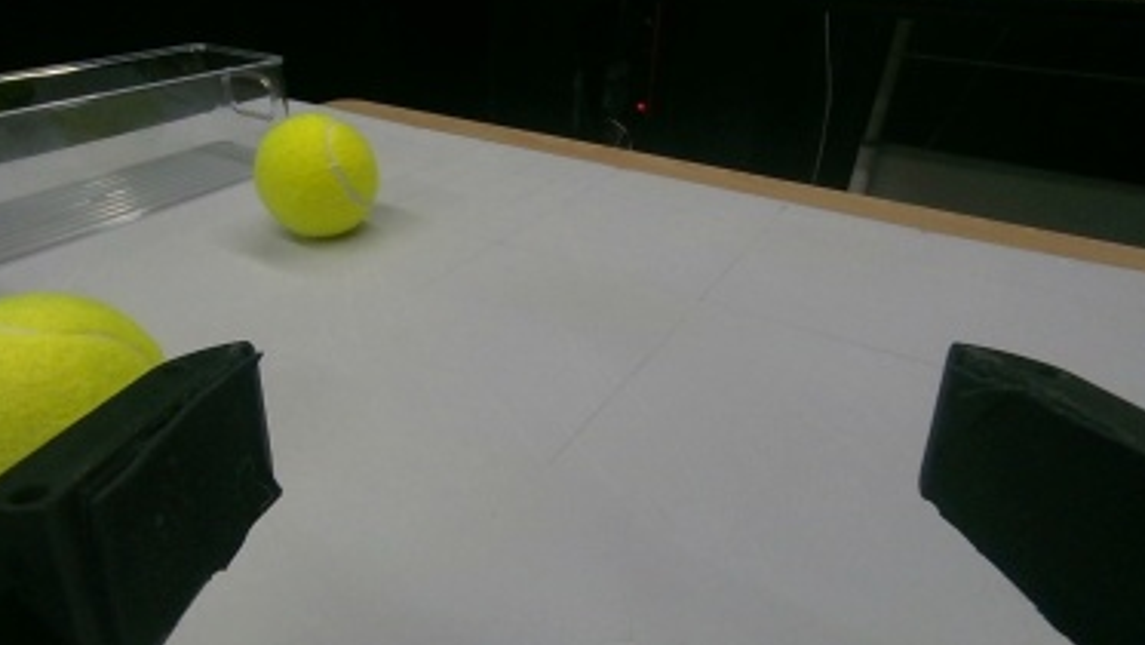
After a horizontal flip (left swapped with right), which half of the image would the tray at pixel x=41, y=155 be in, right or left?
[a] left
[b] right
b
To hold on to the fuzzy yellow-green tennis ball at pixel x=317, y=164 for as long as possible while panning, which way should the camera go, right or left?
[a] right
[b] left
b
